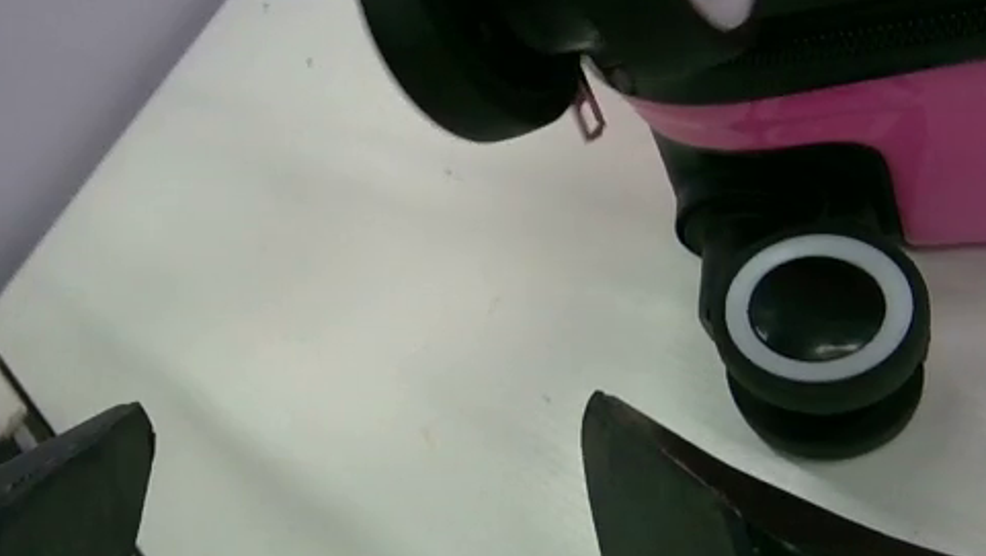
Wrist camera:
1. After applying np.flipud to the image, which would appear lower, the wheel seen at x=820, y=321 or the pink shell seen at x=923, y=156?
the pink shell
2. To fix the centring error on the wheel seen at x=820, y=321, should the camera be rotated right or left?
right
3. When adding a border on one side to centre the wheel seen at x=820, y=321, which side gets the border, left or right?
right
